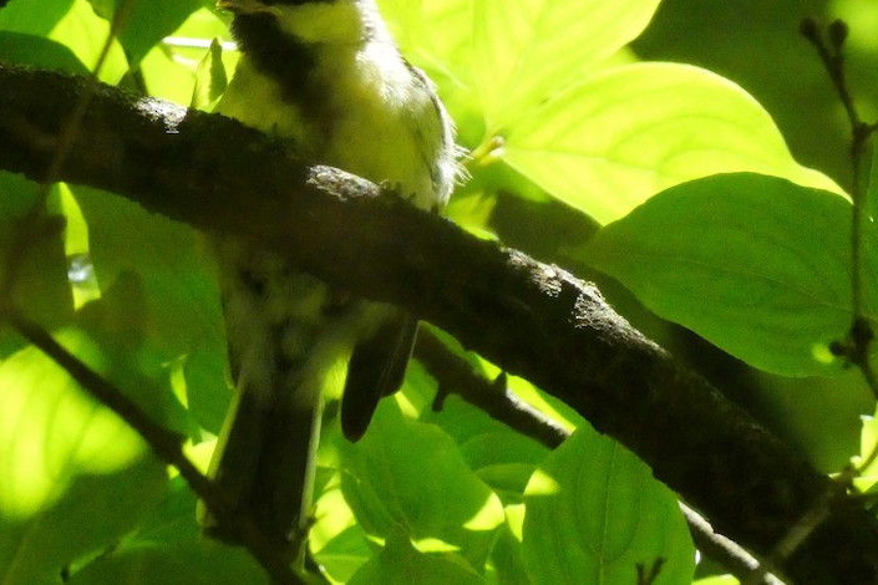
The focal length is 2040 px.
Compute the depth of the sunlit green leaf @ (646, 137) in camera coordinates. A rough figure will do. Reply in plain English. The camera sees the sunlit green leaf @ (646, 137) at a depth of 485 millimetres.
